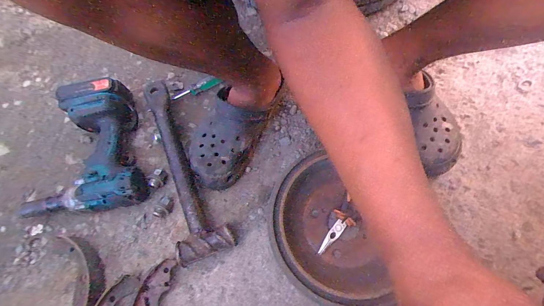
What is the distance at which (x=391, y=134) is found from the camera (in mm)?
196

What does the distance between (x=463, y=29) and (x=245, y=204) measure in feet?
1.292

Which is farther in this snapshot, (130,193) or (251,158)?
(251,158)

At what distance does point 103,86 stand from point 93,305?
1.228ft

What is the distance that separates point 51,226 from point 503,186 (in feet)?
2.586

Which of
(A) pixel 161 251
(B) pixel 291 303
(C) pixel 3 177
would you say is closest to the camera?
(B) pixel 291 303

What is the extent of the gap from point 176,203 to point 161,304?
6.23 inches

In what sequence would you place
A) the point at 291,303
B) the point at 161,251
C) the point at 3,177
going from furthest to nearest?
1. the point at 3,177
2. the point at 161,251
3. the point at 291,303

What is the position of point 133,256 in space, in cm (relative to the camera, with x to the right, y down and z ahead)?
(-23.1, 17.2, 46.3)

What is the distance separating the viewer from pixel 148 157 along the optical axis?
1.759 feet

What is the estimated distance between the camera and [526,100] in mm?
533

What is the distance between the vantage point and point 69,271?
461mm

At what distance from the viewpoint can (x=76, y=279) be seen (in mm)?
448

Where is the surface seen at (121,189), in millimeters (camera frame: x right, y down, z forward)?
(-243, 59, 448)

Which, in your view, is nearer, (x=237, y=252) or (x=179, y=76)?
(x=237, y=252)

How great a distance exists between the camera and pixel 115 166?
0.489 metres

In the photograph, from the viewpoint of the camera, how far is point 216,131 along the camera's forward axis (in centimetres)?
49.8

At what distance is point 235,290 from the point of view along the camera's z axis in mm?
434

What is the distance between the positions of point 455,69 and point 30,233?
0.855 meters

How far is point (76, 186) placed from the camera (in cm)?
45.3

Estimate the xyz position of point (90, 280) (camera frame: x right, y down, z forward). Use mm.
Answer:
(-282, 199, 432)

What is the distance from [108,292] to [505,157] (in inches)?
27.47

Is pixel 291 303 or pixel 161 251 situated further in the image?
pixel 161 251
